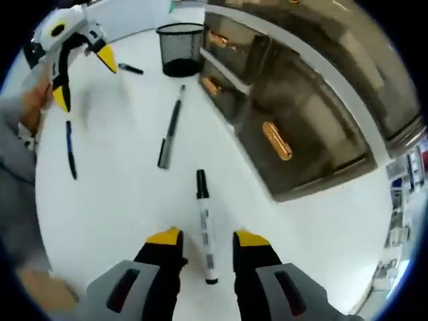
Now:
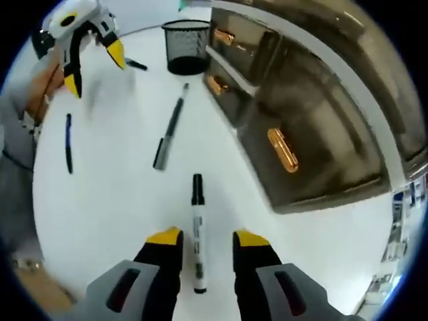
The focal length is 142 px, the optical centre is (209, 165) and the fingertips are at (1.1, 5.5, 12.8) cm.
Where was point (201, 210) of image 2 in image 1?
[206, 203]
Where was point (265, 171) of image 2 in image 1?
[262, 163]
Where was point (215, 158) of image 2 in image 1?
[215, 154]
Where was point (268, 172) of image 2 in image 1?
[265, 163]
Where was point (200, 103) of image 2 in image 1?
[197, 103]
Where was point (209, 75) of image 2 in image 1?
[204, 77]
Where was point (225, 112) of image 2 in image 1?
[221, 110]
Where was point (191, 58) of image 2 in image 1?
[186, 60]
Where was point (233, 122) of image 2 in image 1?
[229, 119]
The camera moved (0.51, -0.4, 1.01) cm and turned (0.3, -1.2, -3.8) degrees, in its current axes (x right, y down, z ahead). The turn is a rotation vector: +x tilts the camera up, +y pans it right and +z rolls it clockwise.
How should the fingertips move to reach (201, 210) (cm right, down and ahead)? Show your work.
Same point in image 1: (206, 203)
Lens distortion: small
Corrected for the turn = (206, 203) rotated by (-0.3, 1.2, 3.8) degrees = (206, 204)
Disparity in y = 204 - 210 = -6 px, too small to triangulate
Depth: about 13.8 cm
Right of the camera = (x - centre x) * depth / focal length = (201 - 209) * 13.8 / 142 = -0.8 cm
Down from the camera = (y - centre y) * depth / focal length = (210 - 165) * 13.8 / 142 = 4.4 cm
From the fingertips = (right, down, depth) - fingertips = (-0.8, 4.4, 13.8) - (1.1, 5.5, 12.8) = (-1.9, -1.1, 1.0) cm
Between the fingers? maybe
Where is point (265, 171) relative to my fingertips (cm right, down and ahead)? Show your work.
Same point in image 1: (262, 163)
Lens distortion: small
Corrected for the turn = (262, 163) rotated by (-0.3, 1.2, 3.8) degrees = (265, 167)
Disparity in y = 167 - 171 = -4 px, too small to triangulate
Depth: about 13.9 cm
Right of the camera: about 5.7 cm
Down from the camera: about 0.6 cm
From the fingertips = (right, down, depth) - fingertips = (5.7, 0.6, 13.9) - (1.1, 5.5, 12.8) = (4.6, -4.9, 1.1) cm
Between the fingers? no
